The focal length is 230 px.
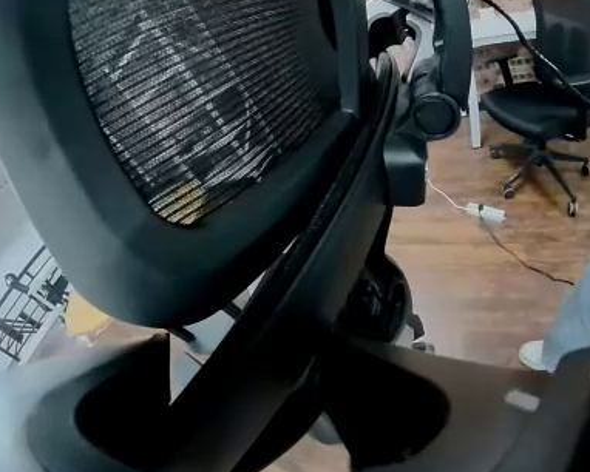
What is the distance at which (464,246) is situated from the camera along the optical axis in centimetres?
118.7

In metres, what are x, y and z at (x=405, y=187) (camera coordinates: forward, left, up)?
(0.211, -0.103, 0.044)

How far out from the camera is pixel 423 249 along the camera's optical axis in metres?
1.281

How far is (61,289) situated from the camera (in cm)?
252.8

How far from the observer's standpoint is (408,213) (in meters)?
1.488

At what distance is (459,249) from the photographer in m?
1.190

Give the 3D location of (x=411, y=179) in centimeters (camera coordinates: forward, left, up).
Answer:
(20.3, -10.6, 4.9)

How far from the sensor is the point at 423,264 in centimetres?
122.0

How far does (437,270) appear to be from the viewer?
117.0 centimetres

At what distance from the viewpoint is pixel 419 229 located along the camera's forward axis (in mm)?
1377

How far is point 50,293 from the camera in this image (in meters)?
2.338
